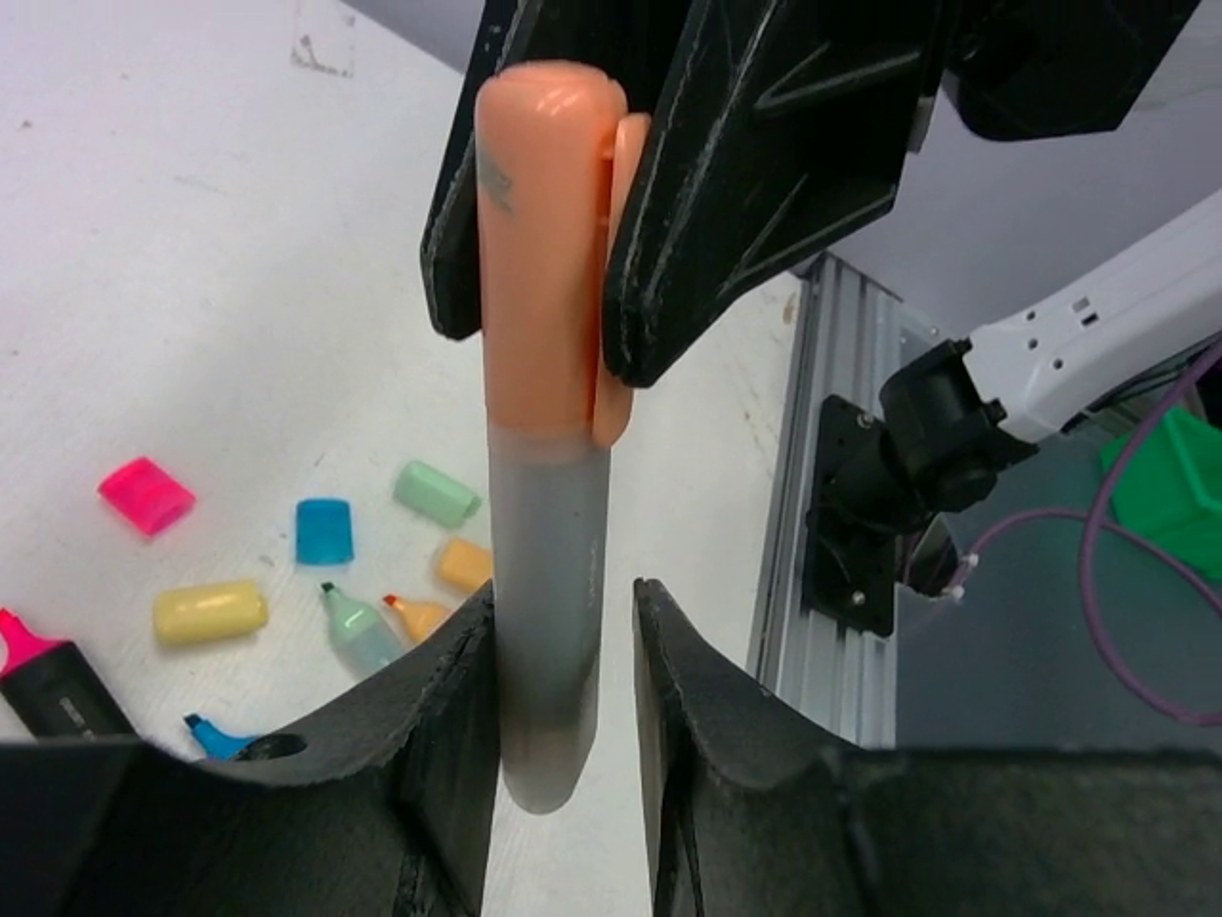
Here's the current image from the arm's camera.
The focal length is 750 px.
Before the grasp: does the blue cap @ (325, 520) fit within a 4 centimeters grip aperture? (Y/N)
Y
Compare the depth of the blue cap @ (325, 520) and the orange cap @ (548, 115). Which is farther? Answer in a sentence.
The farther one is the blue cap.
